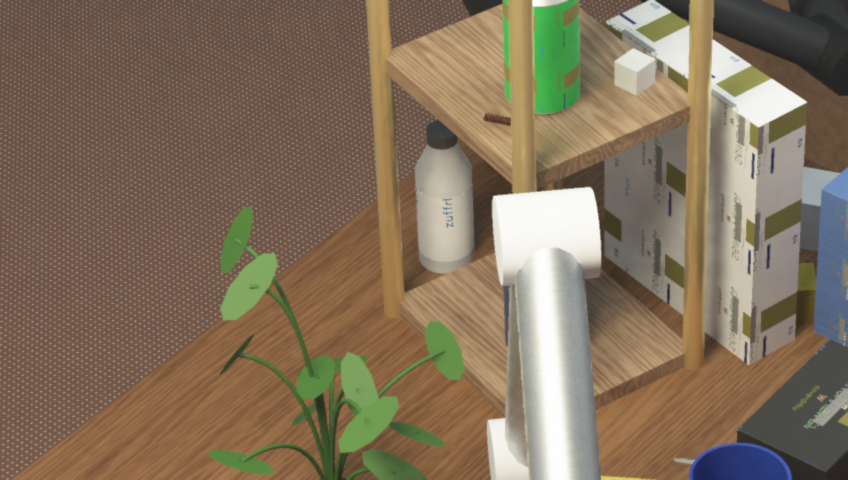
[request] Find the distance between point (822,158) and the camera. I need it in metres. Use a full sentence.
[reply] The distance between the lens and point (822,158) is 3.45 m.
[request] What depth would a depth sensor at the camera report for the bottle at pixel (444,202)? I need it in metres. Use a full sentence.
[reply] The camera sees the bottle at pixel (444,202) at a depth of 2.93 m.
[request] Along the viewing direction, how far away is the block at pixel (634,72)? I need it in metres. Use a full sentence.
[reply] The camera is separated from the block at pixel (634,72) by 2.68 m.
[request] how far away is the box at pixel (736,194) from the camera in this shot
I need it in metres. Use a full sentence.
[reply] The photo places the box at pixel (736,194) at a depth of 2.76 m.
[request] Could you estimate how far point (483,382) is from the camera? I need it in metres. Use a full sentence.
[reply] Relative to the camera, point (483,382) sits at a depth of 2.83 m.
[request] What depth would a depth sensor at the camera report for point (438,44)? I need it in metres. Use a full sentence.
[reply] The estimated depth of point (438,44) from the camera is 2.76 m.
[request] Depth to point (461,295), please. I need it in metres. Use a full sentence.
[reply] From the viewpoint of this photo, point (461,295) is 2.93 m away.
[request] How far away from the viewer does point (307,41) sit? I need it in metres. Use a full sentence.
[reply] The range from the camera to point (307,41) is 4.76 m.
